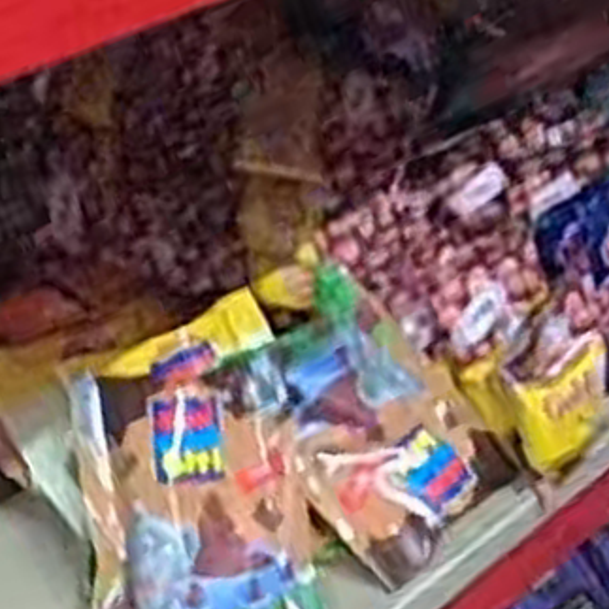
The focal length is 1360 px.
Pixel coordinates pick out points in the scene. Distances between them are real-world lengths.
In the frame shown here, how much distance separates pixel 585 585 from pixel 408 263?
45.9cm

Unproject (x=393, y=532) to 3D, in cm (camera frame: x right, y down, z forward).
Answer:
(4.6, 11.9, 70.4)

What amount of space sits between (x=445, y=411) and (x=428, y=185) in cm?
15.6

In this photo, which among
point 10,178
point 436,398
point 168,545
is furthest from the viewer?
point 10,178

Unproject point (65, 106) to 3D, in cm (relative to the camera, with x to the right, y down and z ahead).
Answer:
(-14.1, -11.5, 82.6)

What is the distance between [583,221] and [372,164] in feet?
0.42

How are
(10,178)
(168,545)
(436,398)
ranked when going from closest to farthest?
1. (168,545)
2. (436,398)
3. (10,178)

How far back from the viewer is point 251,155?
0.79 meters

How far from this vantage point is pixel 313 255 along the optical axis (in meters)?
0.76

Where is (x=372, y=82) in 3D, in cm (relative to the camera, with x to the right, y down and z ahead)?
(4.0, -13.0, 81.5)

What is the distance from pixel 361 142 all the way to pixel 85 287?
177 mm

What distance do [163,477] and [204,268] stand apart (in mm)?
151

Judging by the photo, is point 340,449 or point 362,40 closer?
point 340,449

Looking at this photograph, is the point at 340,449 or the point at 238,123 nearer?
the point at 340,449

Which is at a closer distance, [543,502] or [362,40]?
[543,502]

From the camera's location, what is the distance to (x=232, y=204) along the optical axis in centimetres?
78.3

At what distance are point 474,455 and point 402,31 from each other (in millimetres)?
273

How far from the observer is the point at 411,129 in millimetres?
807

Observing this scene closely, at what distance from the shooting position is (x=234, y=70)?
32.24 inches

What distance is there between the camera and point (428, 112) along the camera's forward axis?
819 millimetres

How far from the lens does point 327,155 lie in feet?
2.58

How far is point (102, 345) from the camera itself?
29.07 inches

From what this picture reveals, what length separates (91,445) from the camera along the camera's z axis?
2.244 ft
